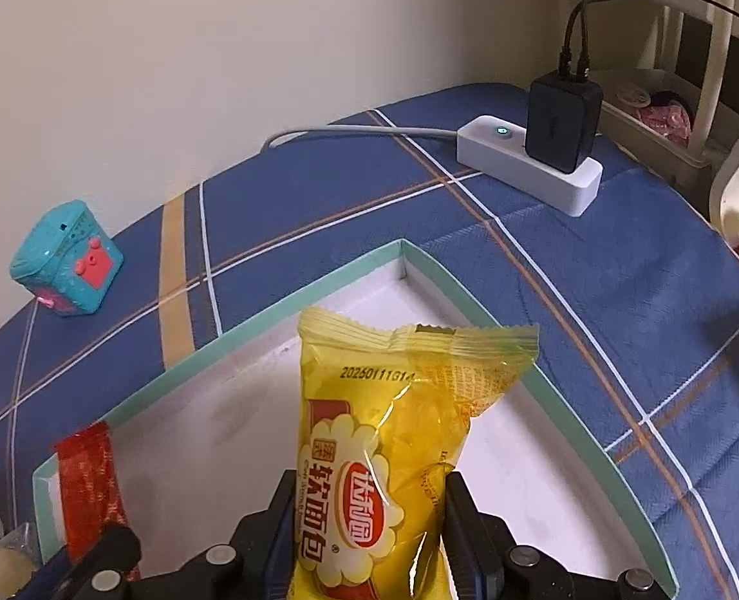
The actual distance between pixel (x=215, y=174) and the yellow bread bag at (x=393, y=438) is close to 38.4 cm.
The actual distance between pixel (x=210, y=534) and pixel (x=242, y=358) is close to 10.2 cm.
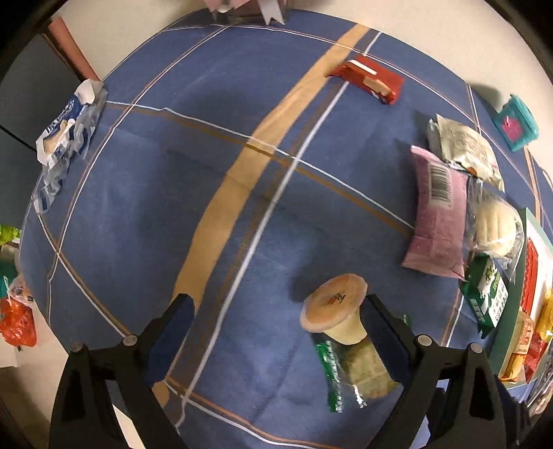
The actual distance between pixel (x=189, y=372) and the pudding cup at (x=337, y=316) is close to 12.4 cm.
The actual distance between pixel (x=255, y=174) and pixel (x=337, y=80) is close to 15.4 cm.
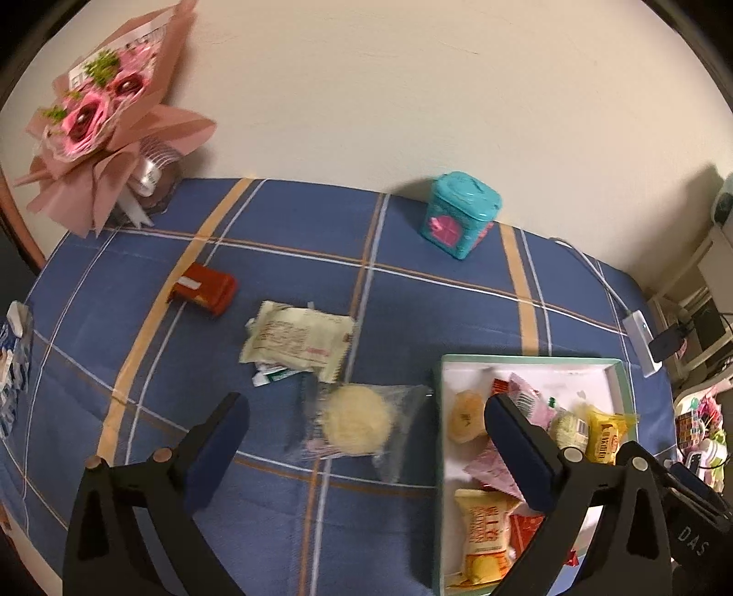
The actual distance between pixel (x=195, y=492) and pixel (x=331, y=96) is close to 41.6 cm.
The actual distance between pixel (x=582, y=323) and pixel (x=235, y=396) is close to 43.7 cm.
